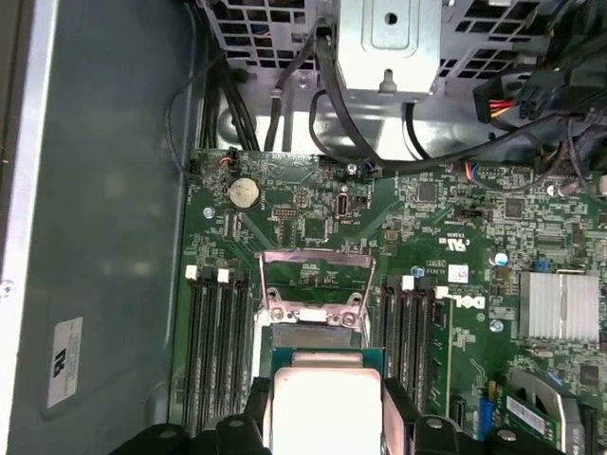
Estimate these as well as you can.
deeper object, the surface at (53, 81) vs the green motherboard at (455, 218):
The green motherboard at (455, 218)
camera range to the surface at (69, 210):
0.132 m
